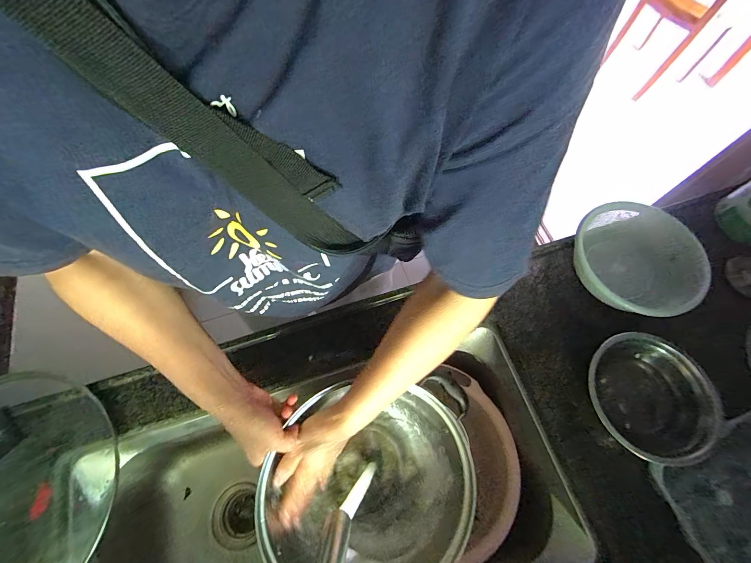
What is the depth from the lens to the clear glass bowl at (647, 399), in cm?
51.6
